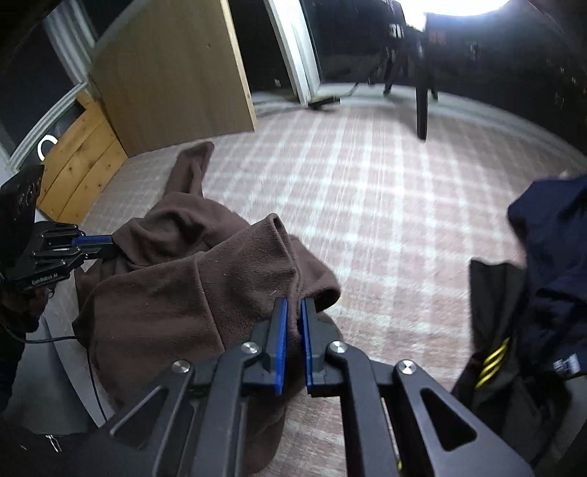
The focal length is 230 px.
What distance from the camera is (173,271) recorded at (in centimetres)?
15.9

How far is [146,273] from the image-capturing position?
0.164 metres

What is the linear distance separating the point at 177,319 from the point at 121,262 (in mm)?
148

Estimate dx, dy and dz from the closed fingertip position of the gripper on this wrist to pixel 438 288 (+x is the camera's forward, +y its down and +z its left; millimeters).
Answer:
(108, 22, -177)

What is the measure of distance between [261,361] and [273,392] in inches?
0.49

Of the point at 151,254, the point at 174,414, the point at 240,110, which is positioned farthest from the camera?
the point at 240,110

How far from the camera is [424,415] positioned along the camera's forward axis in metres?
0.040

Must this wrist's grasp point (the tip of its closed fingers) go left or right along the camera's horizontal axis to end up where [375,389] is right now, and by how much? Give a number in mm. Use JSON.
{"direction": "right", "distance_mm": 22}

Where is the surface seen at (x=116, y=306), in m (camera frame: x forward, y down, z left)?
(0.154, 0.060, 0.167)

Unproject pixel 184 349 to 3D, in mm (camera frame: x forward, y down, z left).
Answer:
(143, 82, 85)

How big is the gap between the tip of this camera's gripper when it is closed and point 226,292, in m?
0.048

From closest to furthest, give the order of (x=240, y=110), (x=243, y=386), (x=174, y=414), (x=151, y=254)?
(x=174, y=414) < (x=243, y=386) < (x=151, y=254) < (x=240, y=110)

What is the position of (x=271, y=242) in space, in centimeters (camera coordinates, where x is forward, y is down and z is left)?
(13.9, 0.0, 1.5)

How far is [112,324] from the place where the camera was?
0.149 meters

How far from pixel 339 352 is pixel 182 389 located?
5.4 cm

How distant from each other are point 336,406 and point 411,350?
0.104 metres

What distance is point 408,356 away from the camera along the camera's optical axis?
207mm

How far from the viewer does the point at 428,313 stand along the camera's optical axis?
0.745 feet

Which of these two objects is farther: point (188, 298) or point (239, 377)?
point (188, 298)

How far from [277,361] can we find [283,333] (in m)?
0.017

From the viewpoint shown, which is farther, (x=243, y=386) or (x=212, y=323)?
(x=212, y=323)

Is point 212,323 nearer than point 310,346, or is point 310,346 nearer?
point 310,346

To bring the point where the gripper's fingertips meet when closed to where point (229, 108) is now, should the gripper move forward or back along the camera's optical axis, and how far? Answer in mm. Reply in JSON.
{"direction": "forward", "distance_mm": 297}

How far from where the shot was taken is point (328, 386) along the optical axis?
0.063 meters

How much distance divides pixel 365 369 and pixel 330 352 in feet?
0.049

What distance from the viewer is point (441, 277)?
24.2 centimetres

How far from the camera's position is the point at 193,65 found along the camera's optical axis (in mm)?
350
